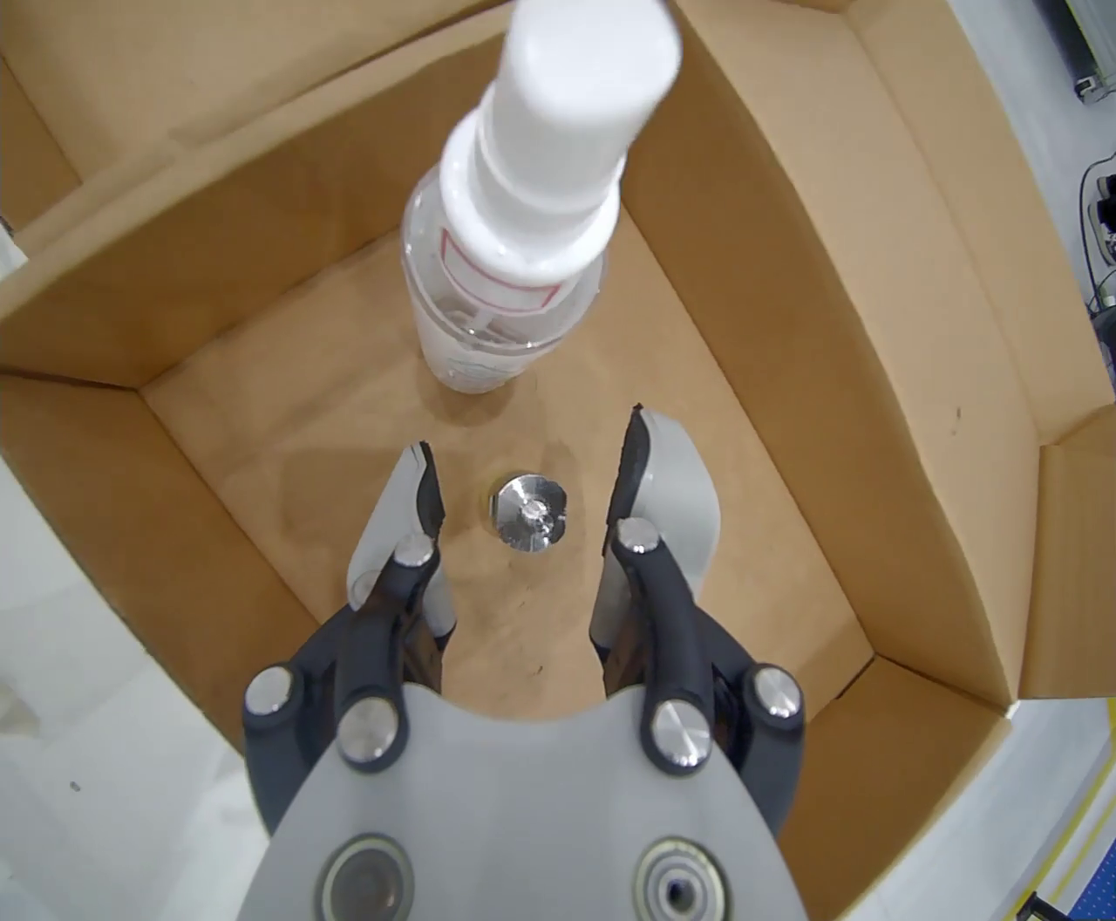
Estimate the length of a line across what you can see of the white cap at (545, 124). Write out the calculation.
Real size ≈ 1.7 cm
Endpoints: (483, 99), (624, 157)
Size in the image = sqrt((624 - 483)^2 + (157 - 99)^2) = 152 px
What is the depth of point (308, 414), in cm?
15.9
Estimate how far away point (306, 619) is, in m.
0.15
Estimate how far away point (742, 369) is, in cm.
18.3
